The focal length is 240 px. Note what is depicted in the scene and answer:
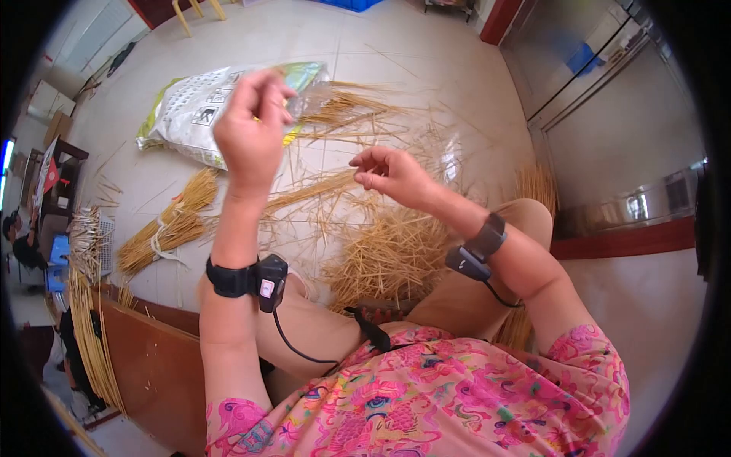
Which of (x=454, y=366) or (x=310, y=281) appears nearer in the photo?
(x=454, y=366)

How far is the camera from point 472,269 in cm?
29.4

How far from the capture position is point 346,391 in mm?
235

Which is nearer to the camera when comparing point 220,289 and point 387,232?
point 220,289

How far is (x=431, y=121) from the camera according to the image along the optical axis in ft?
2.69

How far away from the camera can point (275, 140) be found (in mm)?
197

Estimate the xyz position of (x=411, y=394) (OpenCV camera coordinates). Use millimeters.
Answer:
(62, 196, 208)

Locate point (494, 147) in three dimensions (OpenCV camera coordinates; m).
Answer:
(0.565, -0.306, 0.807)

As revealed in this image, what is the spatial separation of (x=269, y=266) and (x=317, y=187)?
1.861 feet

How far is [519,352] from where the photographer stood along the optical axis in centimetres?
22.0

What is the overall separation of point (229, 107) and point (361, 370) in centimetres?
34.2

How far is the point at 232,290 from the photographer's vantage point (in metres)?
0.23

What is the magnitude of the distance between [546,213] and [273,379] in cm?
83.4

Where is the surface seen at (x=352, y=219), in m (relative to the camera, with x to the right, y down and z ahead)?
(-0.015, -0.009, 0.772)

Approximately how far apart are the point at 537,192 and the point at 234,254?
0.91m

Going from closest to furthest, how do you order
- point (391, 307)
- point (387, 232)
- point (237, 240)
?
point (237, 240) → point (391, 307) → point (387, 232)

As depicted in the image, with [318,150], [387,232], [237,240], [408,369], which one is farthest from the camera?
[318,150]

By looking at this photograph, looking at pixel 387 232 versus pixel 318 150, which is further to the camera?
pixel 318 150

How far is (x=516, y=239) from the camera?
10.26 inches

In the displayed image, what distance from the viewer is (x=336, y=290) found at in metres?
0.73

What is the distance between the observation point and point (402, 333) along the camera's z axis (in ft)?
1.28

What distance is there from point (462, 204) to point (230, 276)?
29.6cm

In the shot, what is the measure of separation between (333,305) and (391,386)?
0.47 meters
